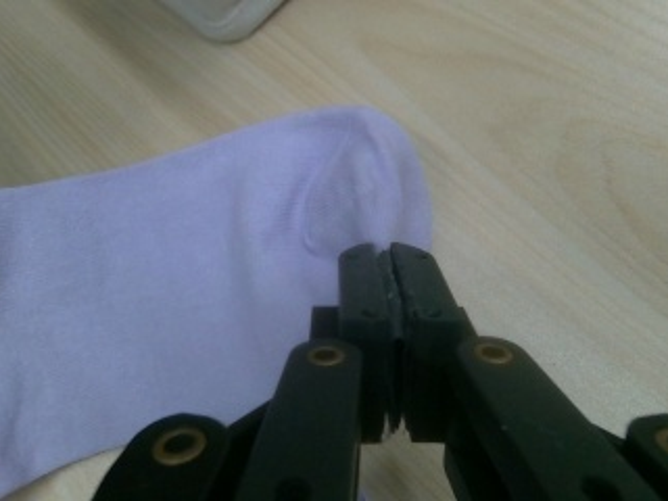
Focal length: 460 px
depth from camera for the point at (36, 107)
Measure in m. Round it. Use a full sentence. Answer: The camera sees the point at (36, 107) at a depth of 0.17 m.
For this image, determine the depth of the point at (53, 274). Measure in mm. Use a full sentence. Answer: The point at (53, 274) sits 131 mm from the camera.
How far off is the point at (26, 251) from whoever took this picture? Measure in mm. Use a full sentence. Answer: Along the camera's viewing axis, the point at (26, 251) is 133 mm out.
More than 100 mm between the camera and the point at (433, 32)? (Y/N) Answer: Y.
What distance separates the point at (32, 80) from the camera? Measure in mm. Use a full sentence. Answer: The camera sees the point at (32, 80) at a depth of 178 mm.
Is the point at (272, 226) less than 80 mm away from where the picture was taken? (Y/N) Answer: N.
